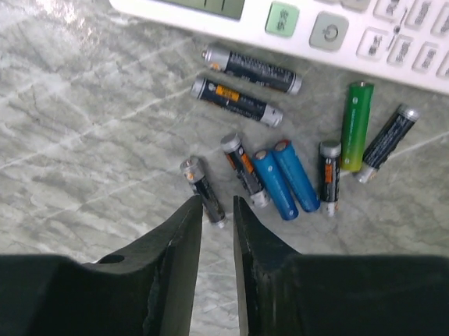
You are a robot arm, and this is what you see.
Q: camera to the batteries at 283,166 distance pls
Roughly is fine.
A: 150 mm
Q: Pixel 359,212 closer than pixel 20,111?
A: no
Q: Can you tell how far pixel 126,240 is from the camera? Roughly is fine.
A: 182 mm
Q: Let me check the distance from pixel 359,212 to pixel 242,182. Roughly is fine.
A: 77 mm
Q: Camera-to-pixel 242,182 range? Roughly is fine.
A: 155 mm
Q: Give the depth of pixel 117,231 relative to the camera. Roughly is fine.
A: 178 mm
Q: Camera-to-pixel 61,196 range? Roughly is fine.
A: 165 mm
